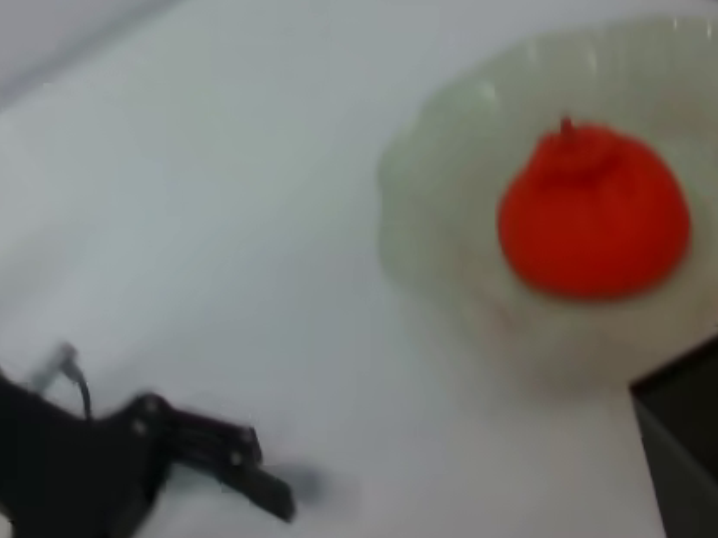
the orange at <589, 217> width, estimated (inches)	3
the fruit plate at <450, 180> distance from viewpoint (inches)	22
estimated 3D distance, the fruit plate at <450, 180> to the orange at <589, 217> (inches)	4
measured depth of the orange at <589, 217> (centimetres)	47
